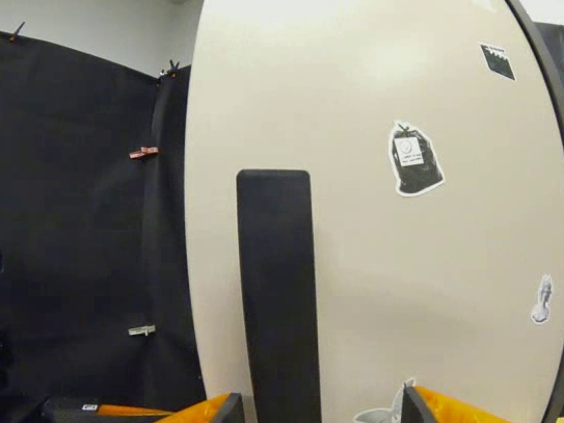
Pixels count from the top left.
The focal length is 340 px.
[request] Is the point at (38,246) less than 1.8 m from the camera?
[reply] yep
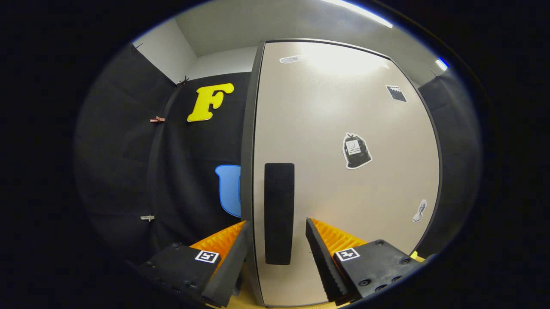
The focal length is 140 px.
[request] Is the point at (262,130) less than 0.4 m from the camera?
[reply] yep
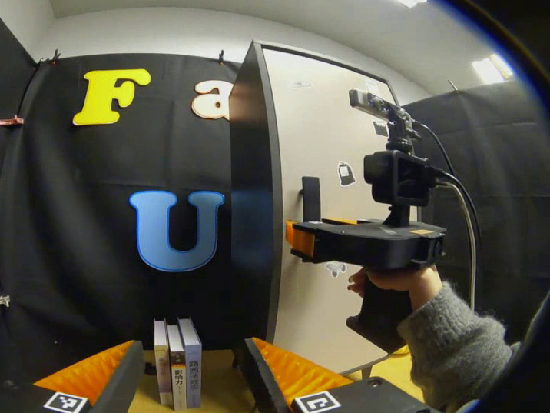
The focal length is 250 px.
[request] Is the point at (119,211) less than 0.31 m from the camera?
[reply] nope
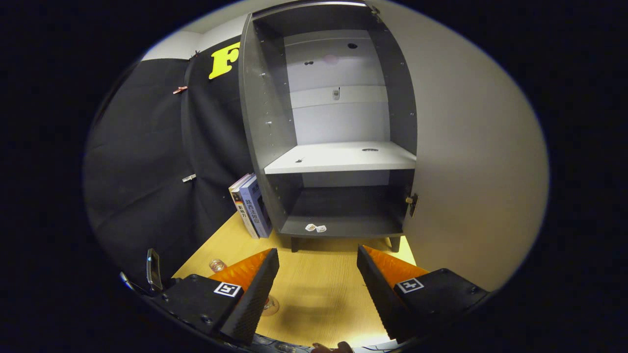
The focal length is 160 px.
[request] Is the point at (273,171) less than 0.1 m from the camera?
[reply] nope
